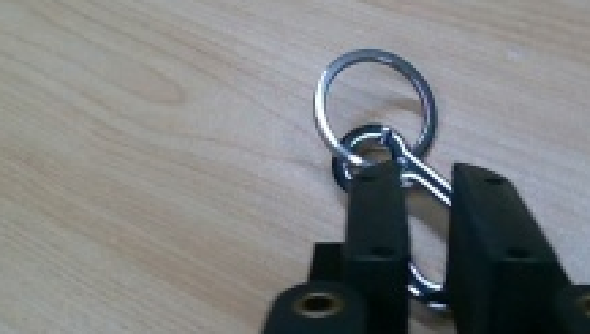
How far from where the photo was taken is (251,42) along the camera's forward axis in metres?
0.167

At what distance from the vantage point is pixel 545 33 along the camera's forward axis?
14.8 centimetres

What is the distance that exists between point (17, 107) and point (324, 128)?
87 mm

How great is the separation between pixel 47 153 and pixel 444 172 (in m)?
0.102

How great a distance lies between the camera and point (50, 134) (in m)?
0.166

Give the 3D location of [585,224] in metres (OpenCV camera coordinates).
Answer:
(0.063, 0.012, 0.121)

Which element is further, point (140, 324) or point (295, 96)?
point (295, 96)

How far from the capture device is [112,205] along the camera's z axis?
0.493 feet

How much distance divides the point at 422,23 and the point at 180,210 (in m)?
0.080

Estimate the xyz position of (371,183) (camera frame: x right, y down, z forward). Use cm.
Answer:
(1.3, 0.3, 9.5)

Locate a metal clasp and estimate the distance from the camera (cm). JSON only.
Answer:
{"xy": [425, 224], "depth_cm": 11.9}

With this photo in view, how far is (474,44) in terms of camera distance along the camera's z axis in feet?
0.495

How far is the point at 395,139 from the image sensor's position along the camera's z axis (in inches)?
5.30

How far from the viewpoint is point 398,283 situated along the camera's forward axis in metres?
0.075

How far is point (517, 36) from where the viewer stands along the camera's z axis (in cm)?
14.9

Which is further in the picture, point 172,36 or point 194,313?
point 172,36

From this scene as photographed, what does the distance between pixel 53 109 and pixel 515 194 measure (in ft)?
0.425

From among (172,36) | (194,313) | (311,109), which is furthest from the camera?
(172,36)

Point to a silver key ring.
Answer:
(373, 99)
